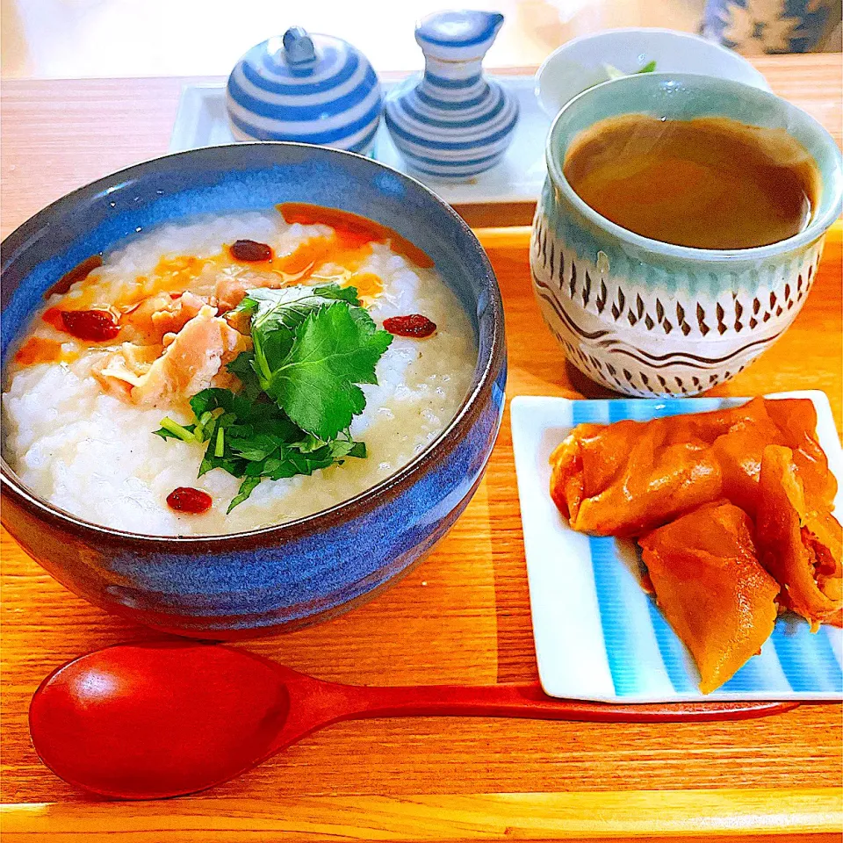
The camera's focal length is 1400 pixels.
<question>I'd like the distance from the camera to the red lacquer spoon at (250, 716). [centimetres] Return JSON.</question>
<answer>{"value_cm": 34.1}</answer>
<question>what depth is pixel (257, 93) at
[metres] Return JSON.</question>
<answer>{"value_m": 0.492}</answer>
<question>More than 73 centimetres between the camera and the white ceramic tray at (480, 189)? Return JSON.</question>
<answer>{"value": false}</answer>
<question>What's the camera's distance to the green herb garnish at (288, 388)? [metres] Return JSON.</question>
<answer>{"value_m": 0.335}</answer>
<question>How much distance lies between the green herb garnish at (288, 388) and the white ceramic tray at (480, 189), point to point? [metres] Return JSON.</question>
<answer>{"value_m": 0.189}</answer>
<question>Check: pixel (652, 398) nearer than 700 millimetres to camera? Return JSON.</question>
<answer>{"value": true}</answer>
